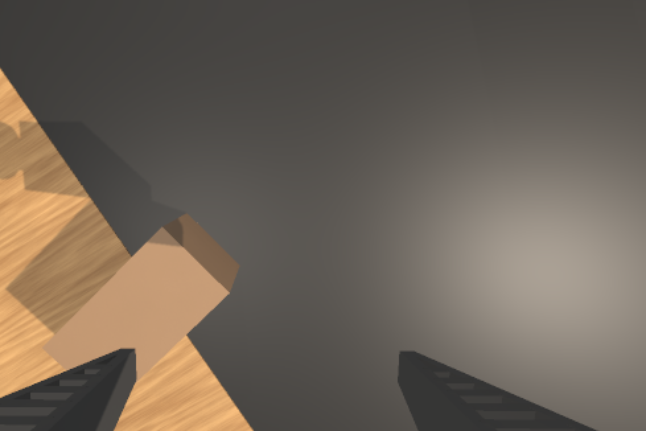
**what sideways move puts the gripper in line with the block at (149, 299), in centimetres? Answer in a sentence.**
For the fingers to line up with the block at (149, 299), the hand should shift 5.9 cm left.

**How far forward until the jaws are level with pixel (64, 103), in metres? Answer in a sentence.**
Measured along the approach axis, the fingertips are short of pixel (64, 103) by 0.163 m.

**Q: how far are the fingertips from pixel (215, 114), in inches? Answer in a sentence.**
From the fingertips, the distance to pixel (215, 114) comes to 7.3 in.

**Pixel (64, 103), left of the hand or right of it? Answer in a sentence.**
The lateral correction needed for pixel (64, 103) is to the left.

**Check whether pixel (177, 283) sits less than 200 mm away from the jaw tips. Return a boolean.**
True

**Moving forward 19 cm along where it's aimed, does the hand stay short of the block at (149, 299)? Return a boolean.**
False

